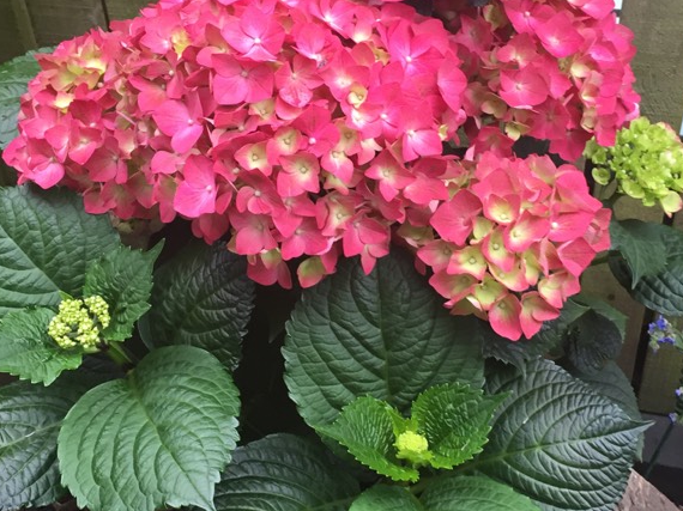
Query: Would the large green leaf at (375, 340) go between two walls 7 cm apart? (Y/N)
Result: N
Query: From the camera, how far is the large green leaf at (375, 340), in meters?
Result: roughly 0.820 m
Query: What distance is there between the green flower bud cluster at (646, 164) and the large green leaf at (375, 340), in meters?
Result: roughly 0.269 m
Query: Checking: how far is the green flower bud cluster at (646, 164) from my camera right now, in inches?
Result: roughly 37.5 in
